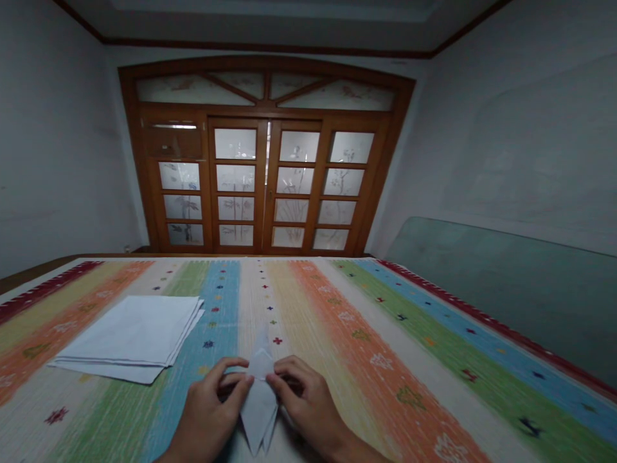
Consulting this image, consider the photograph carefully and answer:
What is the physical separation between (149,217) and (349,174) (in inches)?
92.22

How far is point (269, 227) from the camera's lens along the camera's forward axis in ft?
7.886

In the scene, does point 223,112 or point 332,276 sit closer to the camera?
point 332,276

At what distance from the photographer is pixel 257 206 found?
2.268 meters

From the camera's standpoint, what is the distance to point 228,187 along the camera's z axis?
2.039 meters

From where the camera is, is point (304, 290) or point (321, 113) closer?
point (304, 290)

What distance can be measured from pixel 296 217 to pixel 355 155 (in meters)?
1.044

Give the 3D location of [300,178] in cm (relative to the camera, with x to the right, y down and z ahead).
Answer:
(-8.6, -75.3, 219.8)

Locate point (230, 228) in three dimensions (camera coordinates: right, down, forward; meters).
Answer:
(-0.929, -0.050, 2.290)

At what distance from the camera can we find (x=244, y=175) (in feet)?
6.643

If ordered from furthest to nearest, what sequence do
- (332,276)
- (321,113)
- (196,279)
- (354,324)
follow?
(321,113) → (332,276) → (196,279) → (354,324)

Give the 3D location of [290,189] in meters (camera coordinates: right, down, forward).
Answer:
(-0.195, -0.618, 2.253)

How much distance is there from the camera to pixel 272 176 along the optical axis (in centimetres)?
210.4

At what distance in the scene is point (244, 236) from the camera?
2404 millimetres

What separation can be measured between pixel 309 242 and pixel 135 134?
2.385m

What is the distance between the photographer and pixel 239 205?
2.232m

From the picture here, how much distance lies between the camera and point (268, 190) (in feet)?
7.207

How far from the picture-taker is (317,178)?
2.174m

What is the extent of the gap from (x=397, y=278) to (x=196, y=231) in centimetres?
214.4

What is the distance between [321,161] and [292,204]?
2.149ft

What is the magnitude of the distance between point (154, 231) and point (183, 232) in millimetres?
337

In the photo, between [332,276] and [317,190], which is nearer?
[332,276]

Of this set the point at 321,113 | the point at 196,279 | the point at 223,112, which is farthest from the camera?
the point at 321,113
